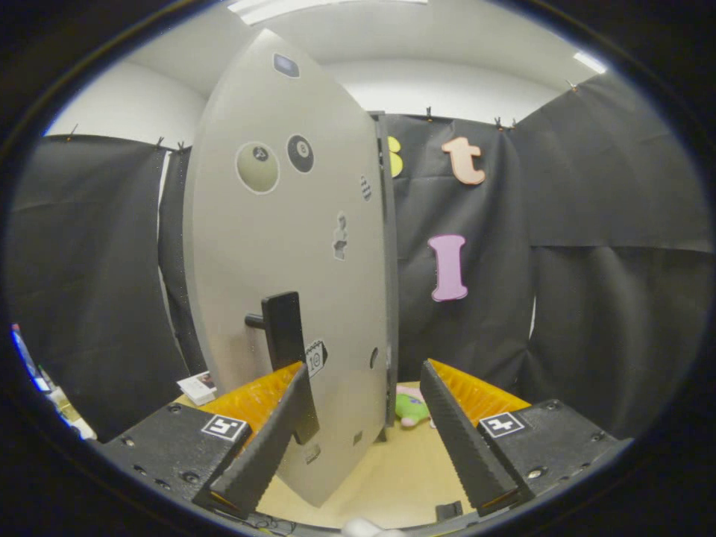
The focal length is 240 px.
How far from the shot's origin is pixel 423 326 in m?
1.03

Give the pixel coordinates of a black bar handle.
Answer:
(282, 328)

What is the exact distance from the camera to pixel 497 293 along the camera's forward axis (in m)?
0.95

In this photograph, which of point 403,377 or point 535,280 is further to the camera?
point 403,377

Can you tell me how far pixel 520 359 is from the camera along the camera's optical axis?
0.93 meters

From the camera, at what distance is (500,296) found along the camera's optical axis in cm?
95.1

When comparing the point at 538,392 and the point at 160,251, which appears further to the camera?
the point at 160,251

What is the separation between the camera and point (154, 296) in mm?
845

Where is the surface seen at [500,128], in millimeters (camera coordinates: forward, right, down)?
(875, 749, -849)

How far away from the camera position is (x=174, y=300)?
93.1 cm

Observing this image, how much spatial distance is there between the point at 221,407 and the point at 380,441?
2.292 ft

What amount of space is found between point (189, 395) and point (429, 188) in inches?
52.97

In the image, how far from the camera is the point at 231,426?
0.06m

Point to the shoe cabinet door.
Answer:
(289, 246)

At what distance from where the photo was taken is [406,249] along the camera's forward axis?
1017 millimetres

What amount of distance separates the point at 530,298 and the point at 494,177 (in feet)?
2.21

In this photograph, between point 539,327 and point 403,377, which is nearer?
point 539,327

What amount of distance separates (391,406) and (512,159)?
126.5 cm

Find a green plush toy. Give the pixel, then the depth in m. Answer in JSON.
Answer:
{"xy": [410, 409], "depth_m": 0.593}

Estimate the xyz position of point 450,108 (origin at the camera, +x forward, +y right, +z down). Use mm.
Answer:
(932, 497, -991)

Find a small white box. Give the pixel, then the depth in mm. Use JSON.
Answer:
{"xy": [198, 388], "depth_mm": 593}
